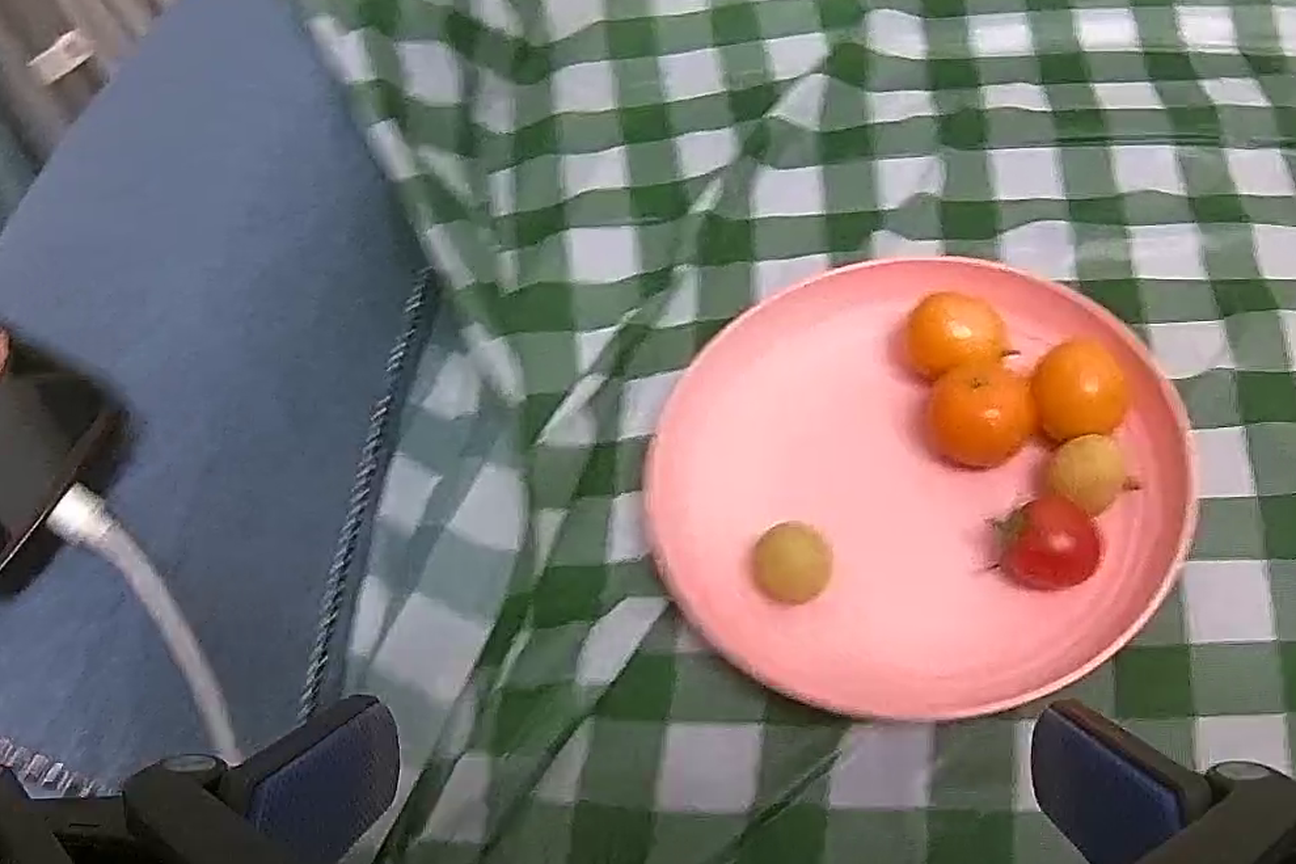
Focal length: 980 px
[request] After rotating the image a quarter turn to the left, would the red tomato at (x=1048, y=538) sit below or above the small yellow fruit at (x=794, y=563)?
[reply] above
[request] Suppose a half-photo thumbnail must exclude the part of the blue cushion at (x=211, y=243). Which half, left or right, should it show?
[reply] right
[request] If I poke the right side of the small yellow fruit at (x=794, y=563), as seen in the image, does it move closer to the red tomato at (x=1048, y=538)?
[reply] no
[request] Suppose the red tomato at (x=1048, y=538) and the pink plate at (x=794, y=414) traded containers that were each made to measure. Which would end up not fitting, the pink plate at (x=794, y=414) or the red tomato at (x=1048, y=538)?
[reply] the pink plate
